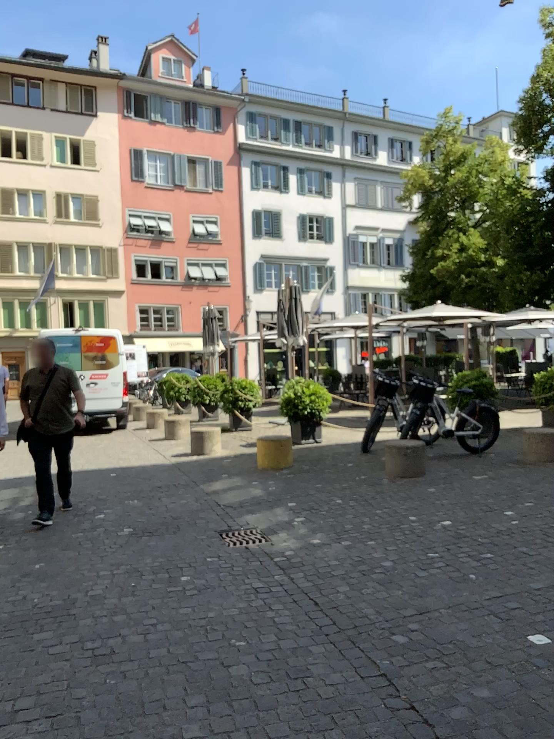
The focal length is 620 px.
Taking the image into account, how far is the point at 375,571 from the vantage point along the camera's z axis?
164 inches

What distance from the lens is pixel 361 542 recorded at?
484 centimetres

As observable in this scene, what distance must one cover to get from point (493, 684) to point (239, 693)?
3.60ft

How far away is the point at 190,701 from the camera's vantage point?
2615 millimetres

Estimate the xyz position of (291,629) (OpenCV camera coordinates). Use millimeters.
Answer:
(71, 1400, 3318)

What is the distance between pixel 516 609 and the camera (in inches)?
134

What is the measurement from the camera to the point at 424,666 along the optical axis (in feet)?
9.38

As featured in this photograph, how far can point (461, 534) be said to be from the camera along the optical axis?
191 inches

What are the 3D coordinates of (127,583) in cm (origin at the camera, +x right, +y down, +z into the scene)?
(-99, 142, 408)

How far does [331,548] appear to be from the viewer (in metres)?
4.74

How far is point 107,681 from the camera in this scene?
9.15 feet

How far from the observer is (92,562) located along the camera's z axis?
4.52 metres

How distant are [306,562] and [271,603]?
78cm

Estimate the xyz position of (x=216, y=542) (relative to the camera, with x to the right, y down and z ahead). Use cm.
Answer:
(-50, 141, 498)
